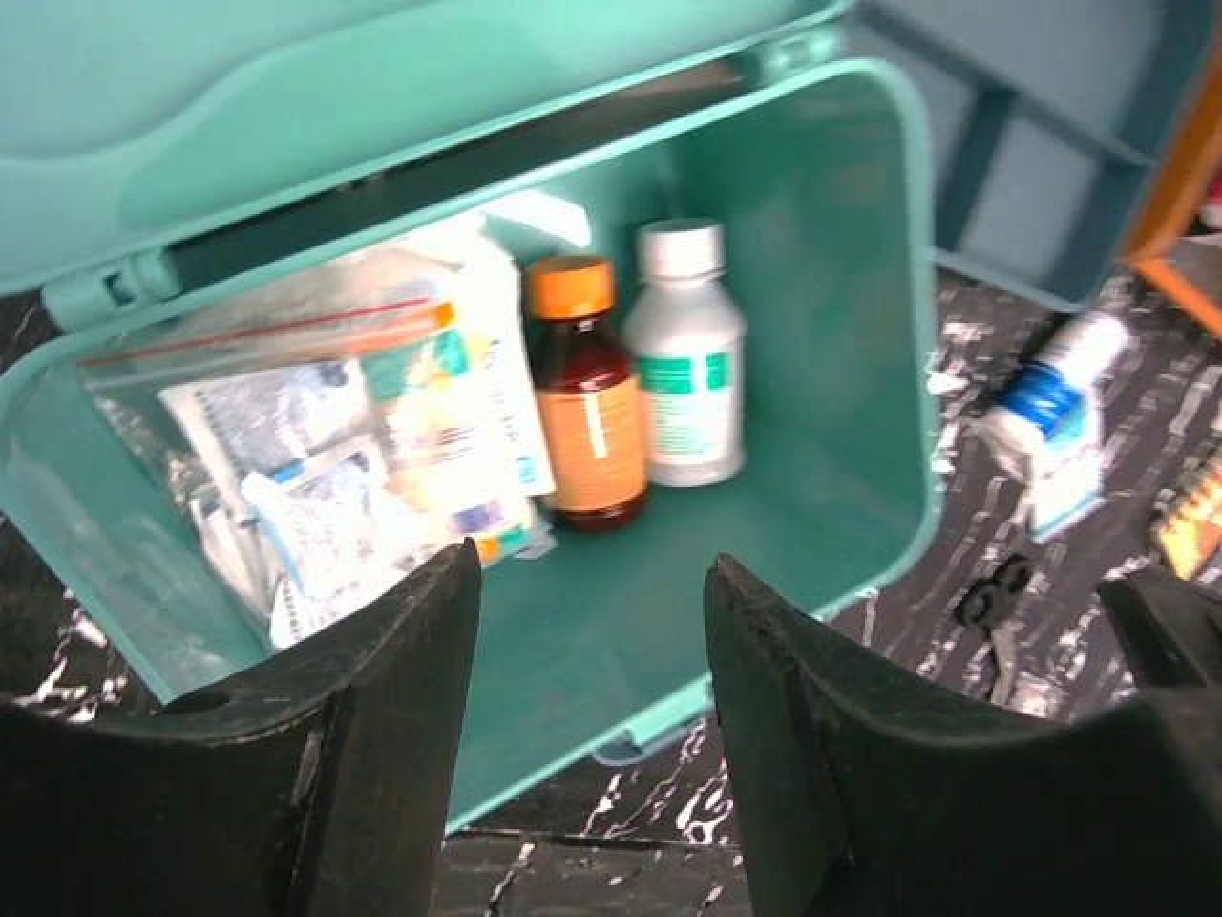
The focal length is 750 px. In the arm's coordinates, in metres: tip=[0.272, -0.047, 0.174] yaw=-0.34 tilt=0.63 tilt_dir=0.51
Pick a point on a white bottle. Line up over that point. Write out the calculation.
White bottle: pixel (684, 329)
Where the gripper would land: (462, 416)
Gap right in the image ≈ 0.090 m
Gap up in the image ≈ 0.012 m
Image right, in the arm's axes = (cos(yaw), sin(yaw)) = (cos(-0.34), sin(-0.34)) = (0.943, -0.333)
Image up, in the arm's axes = (-sin(yaw), cos(yaw)) = (0.333, 0.943)
Move = gap right · image right + gap up · image up = 0.090 · (0.943, -0.333) + 0.012 · (0.333, 0.943) = (0.089, -0.019) m
Target = tip + move = (0.272, -0.047) + (0.089, -0.019) = (0.361, -0.066) m
Distance to move = √(0.089² + (-0.019)²) = 0.091 m
Lined up to begin with (within 0.02 m)? 0.091 ≥ 0.02, so no
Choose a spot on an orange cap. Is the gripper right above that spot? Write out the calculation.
Orange cap: pixel (569, 285)
Where the gripper would land: (462, 416)
Gap right in the image ≈ 0.048 m
Gap up in the image ≈ 0.030 m
Image right, in the arm's axes = (cos(yaw), sin(yaw)) = (cos(-0.34), sin(-0.34)) = (0.943, -0.333)
Image up, in the arm's axes = (-sin(yaw), cos(yaw)) = (0.333, 0.943)
Move = gap right · image right + gap up · image up = 0.048 · (0.943, -0.333) + 0.030 · (0.333, 0.943) = (0.055, 0.012) m
Target = tip + move = (0.272, -0.047) + (0.055, 0.012) = (0.327, -0.035) m
Distance to move = √(0.055² + 0.012²) = 0.056 m
Lined up (within 0.02 m)? 0.056 ≥ 0.02, so no
